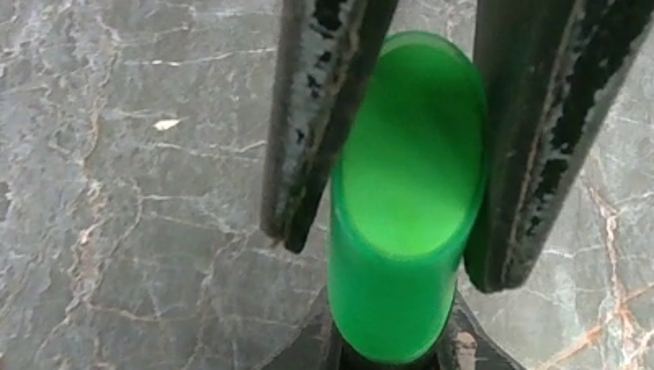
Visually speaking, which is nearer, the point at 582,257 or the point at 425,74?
the point at 425,74

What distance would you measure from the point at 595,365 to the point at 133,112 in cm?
13.4

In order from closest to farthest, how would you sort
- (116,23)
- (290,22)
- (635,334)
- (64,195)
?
1. (290,22)
2. (635,334)
3. (64,195)
4. (116,23)

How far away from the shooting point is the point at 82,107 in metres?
0.20

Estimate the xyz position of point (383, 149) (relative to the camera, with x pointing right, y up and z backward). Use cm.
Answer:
(0.5, 0.3, -6.6)

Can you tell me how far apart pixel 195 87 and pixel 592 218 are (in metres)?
0.11

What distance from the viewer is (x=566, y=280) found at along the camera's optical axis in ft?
0.55

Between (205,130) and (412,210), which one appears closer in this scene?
(412,210)

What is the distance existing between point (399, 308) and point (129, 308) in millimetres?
109

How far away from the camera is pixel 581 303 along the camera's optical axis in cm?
16.6

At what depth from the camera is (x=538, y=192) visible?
0.206ft

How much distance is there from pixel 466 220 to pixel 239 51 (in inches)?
5.79

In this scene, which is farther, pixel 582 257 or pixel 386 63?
pixel 582 257

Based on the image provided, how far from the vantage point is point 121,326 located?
0.17m

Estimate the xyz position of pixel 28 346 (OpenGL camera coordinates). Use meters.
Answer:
(-0.067, -0.037, -0.166)

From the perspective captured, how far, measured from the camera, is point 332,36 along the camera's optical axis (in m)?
0.06

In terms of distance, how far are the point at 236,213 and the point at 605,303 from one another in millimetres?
94

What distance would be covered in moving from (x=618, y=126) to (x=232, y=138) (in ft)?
0.34

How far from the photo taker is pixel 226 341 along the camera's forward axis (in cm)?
16.5

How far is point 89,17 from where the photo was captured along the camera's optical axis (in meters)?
0.21

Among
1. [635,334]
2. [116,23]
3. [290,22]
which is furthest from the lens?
[116,23]

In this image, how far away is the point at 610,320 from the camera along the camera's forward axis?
16.4 centimetres

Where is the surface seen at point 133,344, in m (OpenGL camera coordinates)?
(-0.044, -0.036, -0.165)
